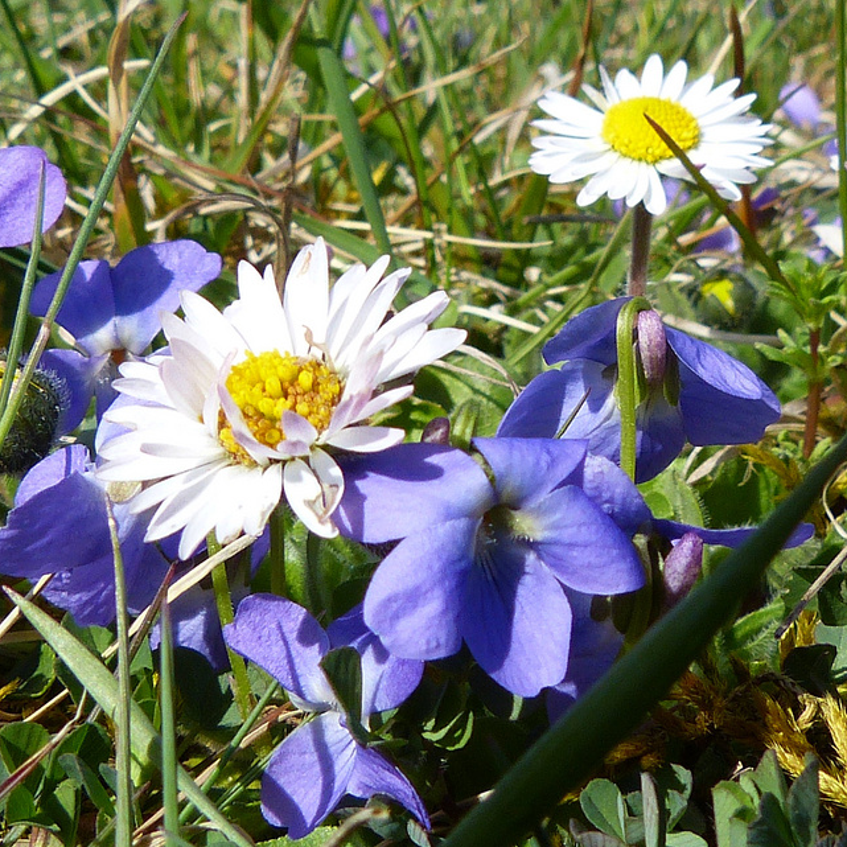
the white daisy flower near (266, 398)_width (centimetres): 2.2
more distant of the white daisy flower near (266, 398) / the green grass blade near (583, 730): white daisy flower
